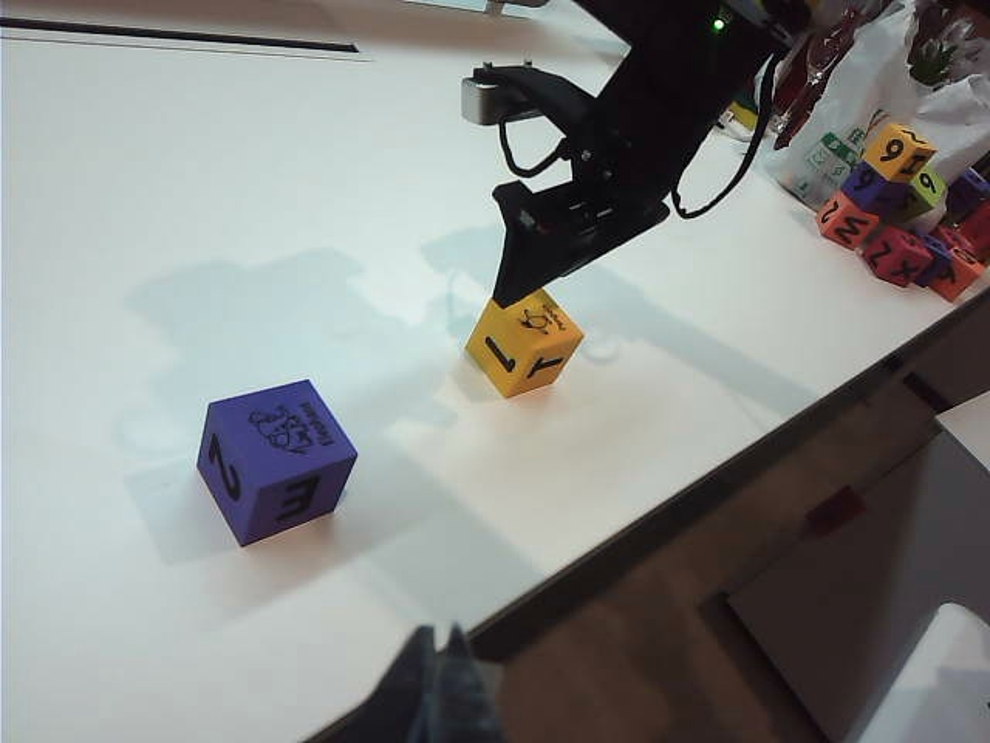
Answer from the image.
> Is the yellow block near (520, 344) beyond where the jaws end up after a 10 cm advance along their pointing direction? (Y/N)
Y
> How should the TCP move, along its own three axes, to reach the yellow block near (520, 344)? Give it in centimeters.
1.4 cm right; 12.5 cm down; 34.4 cm forward
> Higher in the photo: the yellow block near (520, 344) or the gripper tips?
the yellow block near (520, 344)
